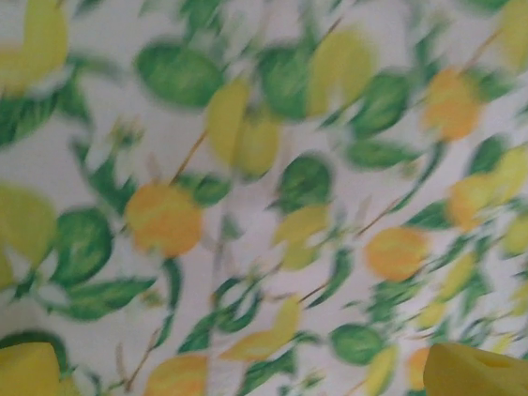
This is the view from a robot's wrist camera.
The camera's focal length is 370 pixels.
In the gripper's frame, the lemon-print skirt at x=242, y=204 sits relative to its pointing line, up or down, at 1.0in up.
Depth-wise, along the approach, the lemon-print skirt at x=242, y=204 lies in front of the fingers by 1.7in.
